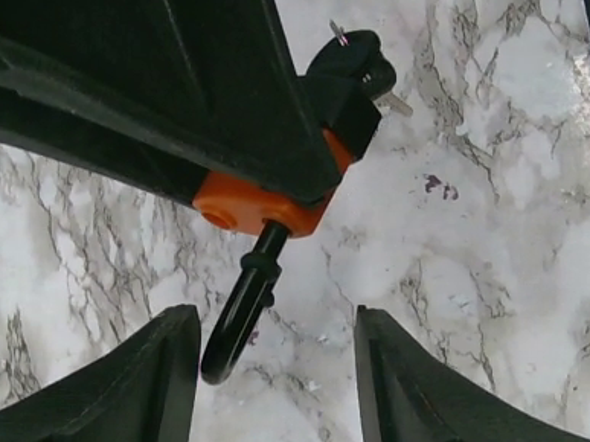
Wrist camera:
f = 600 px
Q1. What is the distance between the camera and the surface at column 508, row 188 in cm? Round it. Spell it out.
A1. thirty-two centimetres

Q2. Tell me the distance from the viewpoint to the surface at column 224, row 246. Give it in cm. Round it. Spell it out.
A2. thirty-six centimetres

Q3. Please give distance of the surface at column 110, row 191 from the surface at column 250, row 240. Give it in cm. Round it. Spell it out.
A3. ten centimetres

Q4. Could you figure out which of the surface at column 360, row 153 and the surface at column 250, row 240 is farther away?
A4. the surface at column 250, row 240

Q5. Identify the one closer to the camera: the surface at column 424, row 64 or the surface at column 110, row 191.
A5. the surface at column 424, row 64

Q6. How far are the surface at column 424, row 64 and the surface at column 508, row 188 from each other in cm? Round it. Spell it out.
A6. eight centimetres

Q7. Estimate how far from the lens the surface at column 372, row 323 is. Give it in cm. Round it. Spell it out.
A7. thirteen centimetres

